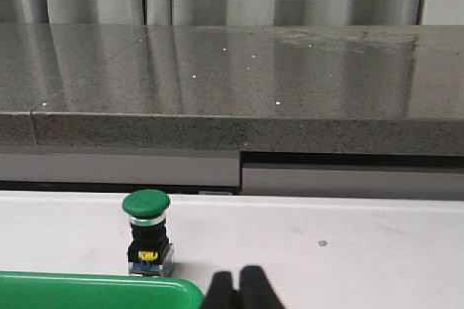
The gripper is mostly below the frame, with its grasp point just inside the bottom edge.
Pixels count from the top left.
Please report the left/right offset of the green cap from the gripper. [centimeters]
left by 7.1
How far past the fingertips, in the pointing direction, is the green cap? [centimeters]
25.6
